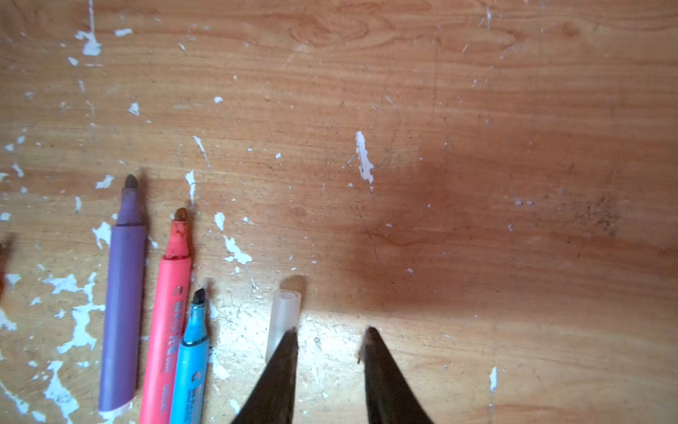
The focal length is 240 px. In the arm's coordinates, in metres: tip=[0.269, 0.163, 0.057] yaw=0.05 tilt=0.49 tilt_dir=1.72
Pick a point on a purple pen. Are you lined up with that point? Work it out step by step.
Purple pen: at (123, 312)
Where the gripper would land: (332, 299)
Error right in the picture: about -0.113 m
Error up in the picture: about -0.002 m
Picture right, in the arm's axes = (cos(yaw), sin(yaw)) = (cos(0.05), sin(0.05)) = (0.999, 0.050)
Picture up, in the arm's axes = (-sin(yaw), cos(yaw)) = (-0.050, 0.999)
Move = error right * picture right + error up * picture up = -0.113 * (0.999, 0.050) + (-0.002) * (-0.050, 0.999) = (-0.113, -0.008) m
New position = tip + move = (0.269, 0.163) + (-0.113, -0.008) = (0.156, 0.155) m
Length of the move = sqrt((-0.113)^2 + (-0.008)^2) = 0.113 m
Lined up (within 0.02 m)? 0.113 >= 0.02, so no
